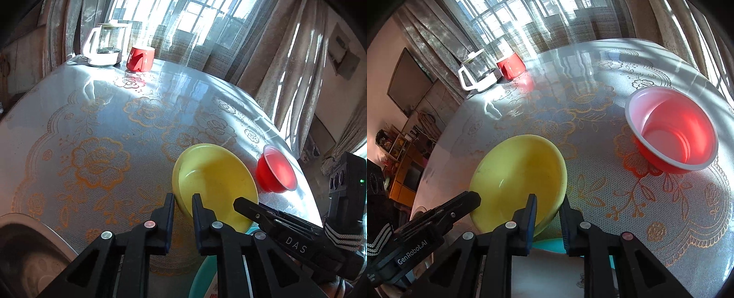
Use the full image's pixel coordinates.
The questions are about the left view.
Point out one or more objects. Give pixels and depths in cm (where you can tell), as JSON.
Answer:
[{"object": "round table", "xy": [91, 128], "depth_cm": 19.9}, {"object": "yellow bowl", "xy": [218, 178], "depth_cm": 19.9}, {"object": "glass kettle", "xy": [104, 46]}]

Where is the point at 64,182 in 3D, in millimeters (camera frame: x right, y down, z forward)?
(-153, 29, 135)

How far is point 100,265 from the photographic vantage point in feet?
0.140

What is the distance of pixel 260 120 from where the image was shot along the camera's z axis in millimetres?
495

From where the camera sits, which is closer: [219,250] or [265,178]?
[219,250]

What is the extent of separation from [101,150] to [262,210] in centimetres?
22.4

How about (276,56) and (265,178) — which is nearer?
(265,178)

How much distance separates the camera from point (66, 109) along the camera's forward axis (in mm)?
200

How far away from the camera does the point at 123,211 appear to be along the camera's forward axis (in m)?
0.148

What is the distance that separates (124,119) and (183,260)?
0.244m

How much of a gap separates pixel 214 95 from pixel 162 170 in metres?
0.377

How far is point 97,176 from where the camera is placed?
0.160m

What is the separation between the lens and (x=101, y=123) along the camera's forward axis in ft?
0.699

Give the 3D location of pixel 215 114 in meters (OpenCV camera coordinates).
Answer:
(0.090, -0.123, 0.363)

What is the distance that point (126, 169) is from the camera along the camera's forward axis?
7.17 inches

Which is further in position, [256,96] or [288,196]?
[256,96]

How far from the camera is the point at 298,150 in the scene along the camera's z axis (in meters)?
1.099

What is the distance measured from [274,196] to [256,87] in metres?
0.866
